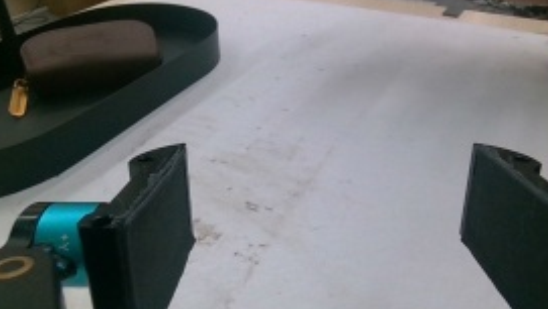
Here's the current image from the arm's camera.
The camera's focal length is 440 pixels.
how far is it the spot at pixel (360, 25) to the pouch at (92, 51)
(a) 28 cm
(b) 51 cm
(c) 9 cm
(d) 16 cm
a
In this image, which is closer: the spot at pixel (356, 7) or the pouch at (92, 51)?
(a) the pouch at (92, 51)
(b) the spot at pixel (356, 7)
a
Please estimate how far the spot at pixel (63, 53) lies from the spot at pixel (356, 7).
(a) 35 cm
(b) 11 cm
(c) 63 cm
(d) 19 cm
a
